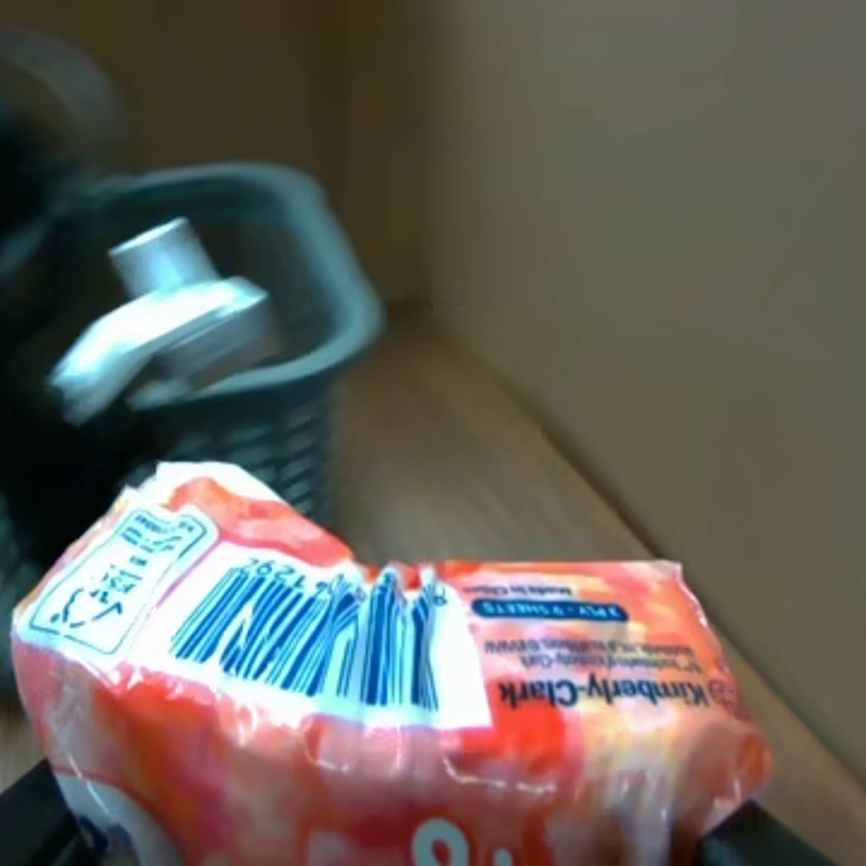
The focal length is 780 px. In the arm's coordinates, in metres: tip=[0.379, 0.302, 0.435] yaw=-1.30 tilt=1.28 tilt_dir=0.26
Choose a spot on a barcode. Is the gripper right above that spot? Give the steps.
Barcode: pixel (325, 638)
Where the gripper would land: (377, 717)
Error right in the picture ≈ -0.006 m
Error up in the picture ≈ -0.010 m (measured in the arm's xy plane; from this camera angle, the point appears above the landing spot)
Picture right, in the arm's axes = (cos(yaw), sin(yaw)) = (cos(-1.30), sin(-1.30)) = (0.267, -0.964)
Picture up, in the arm's axes = (-sin(yaw), cos(yaw)) = (0.964, 0.267)
Move = error right × picture right + error up × picture up = -0.006 × (0.267, -0.964) + (-0.010) × (0.964, 0.267) = (-0.011, 0.003) m
Goal = tip + move = (0.379, 0.302) + (-0.011, 0.003) = (0.368, 0.305) m
Length of the move = √((-0.011)² + 0.003²) = 0.011 m
Lined up (within 0.02 m)? 0.011 < 0.02, so yes
